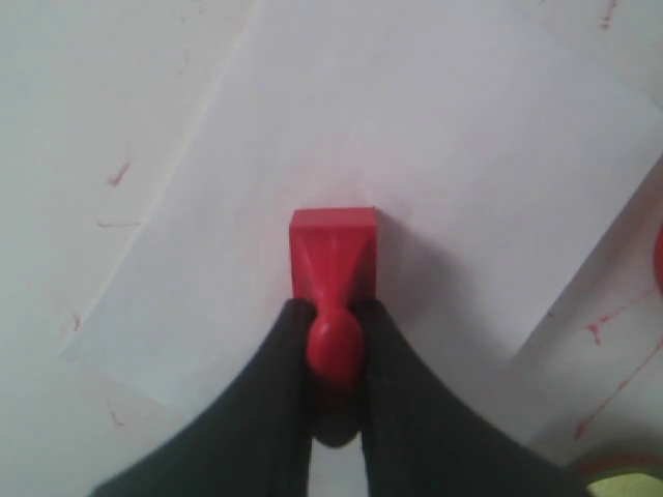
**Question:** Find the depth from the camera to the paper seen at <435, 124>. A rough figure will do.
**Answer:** The depth at the paper seen at <435, 124> is 12 centimeters.

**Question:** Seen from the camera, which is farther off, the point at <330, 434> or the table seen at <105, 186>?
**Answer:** Of the point at <330, 434> and the table seen at <105, 186>, the more remote from the camera is the table seen at <105, 186>.

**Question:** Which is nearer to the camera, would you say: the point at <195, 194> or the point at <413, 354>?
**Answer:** Measured from the camera, the closer of the point at <195, 194> and the point at <413, 354> is the point at <413, 354>.

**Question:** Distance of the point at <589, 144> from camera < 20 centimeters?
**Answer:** Yes

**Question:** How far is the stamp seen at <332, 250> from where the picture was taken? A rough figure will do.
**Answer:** The depth of the stamp seen at <332, 250> is 11 centimeters.

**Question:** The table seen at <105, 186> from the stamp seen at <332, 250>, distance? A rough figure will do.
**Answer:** Measured in 3D, the distance from the table seen at <105, 186> to the stamp seen at <332, 250> is 6 centimeters.

